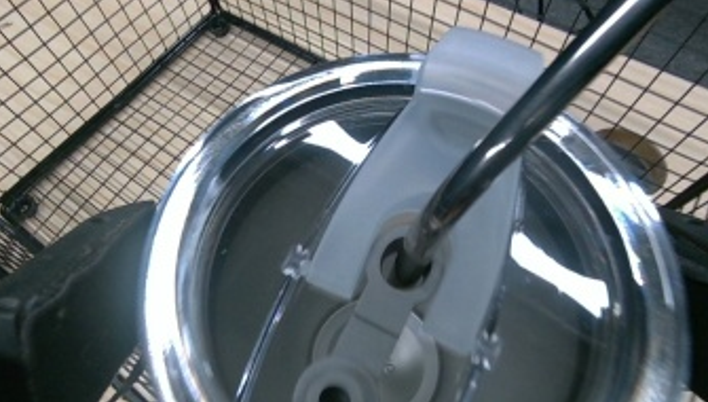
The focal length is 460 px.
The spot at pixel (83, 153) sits 294 mm from the camera.
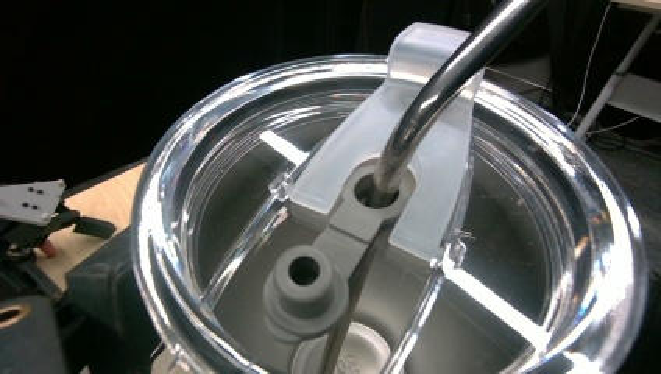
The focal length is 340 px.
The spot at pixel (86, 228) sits 406 mm from the camera.
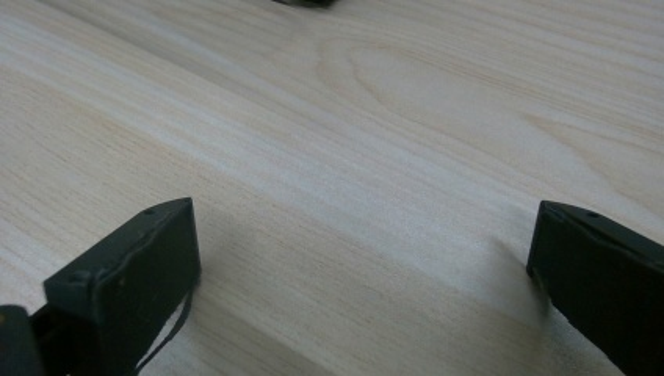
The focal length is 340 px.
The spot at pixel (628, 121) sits 122 mm from the camera.
